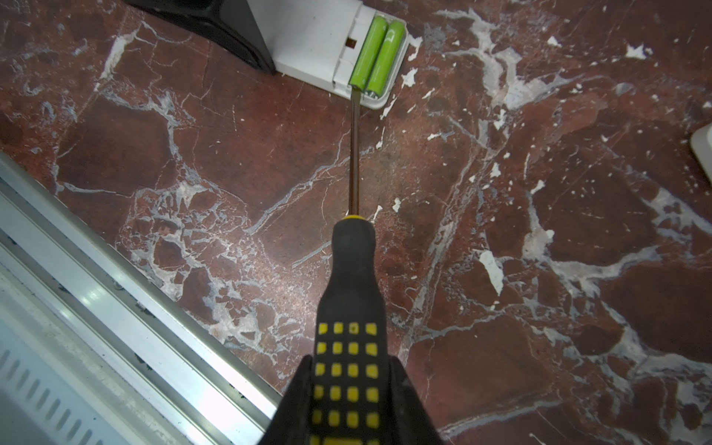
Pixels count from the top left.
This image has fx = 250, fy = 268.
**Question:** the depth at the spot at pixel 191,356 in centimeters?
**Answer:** 18.3 centimetres

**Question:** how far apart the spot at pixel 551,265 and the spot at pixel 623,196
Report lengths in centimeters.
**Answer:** 6.0 centimetres

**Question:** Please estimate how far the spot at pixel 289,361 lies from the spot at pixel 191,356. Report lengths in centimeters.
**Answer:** 7.3 centimetres

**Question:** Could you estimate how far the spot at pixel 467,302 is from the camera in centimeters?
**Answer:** 16.6 centimetres

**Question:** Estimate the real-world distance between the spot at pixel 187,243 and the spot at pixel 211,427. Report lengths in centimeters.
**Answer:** 12.4 centimetres

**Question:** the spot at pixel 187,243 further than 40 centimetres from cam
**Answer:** no

